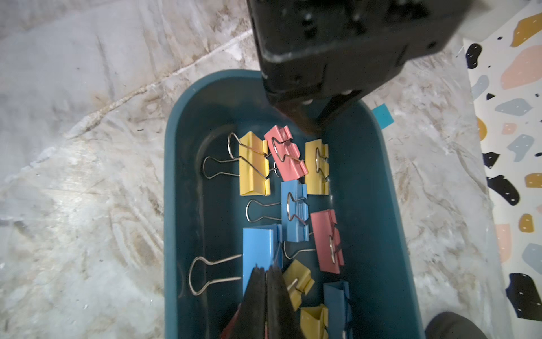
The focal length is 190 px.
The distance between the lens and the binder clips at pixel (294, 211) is 17.2 cm.
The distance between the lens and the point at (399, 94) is 28.1 cm.
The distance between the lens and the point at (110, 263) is 14.0 cm.
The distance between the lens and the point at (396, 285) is 14.8 cm.
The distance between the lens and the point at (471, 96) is 34.6 cm.
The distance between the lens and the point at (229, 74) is 12.6 cm.
